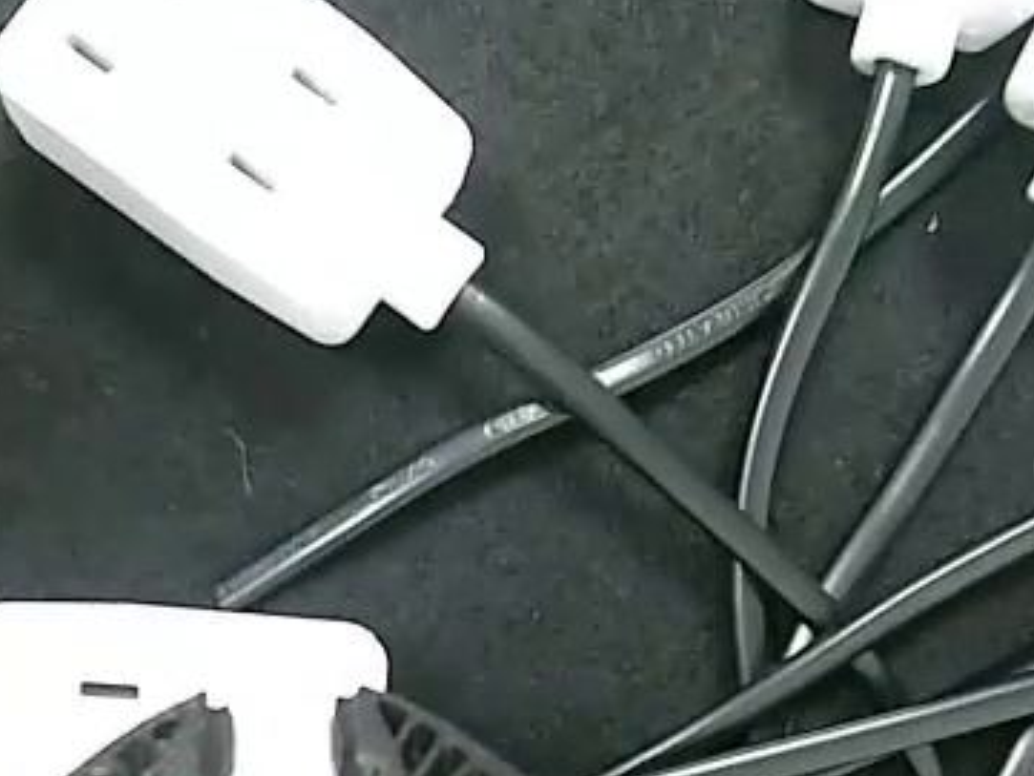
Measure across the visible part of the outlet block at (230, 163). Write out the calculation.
Physical span ≈ 3.2 cm
Edge pixels: (169, 246), (339, 15)
Apparent span = √((339 − 169)² + (246 − 15)²) = 287 px
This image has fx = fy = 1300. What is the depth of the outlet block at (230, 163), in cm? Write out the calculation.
Distance = focal length × physical span ÷ apparent span = 1300 × 3.2 ÷ 287 = 14.5 cm
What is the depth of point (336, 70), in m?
0.145
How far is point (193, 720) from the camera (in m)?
0.126
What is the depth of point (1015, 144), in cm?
17.2
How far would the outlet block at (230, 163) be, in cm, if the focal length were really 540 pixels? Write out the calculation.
Distance = focal length × physical span ÷ apparent span = 540 × 3.2 ÷ 287 = 6.0 cm
